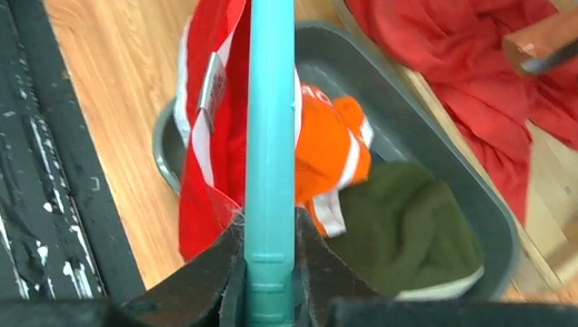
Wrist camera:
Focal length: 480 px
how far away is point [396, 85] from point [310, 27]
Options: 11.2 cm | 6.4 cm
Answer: 11.2 cm
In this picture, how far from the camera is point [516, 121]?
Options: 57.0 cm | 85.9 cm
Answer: 57.0 cm
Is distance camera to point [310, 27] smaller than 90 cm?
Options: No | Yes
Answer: Yes
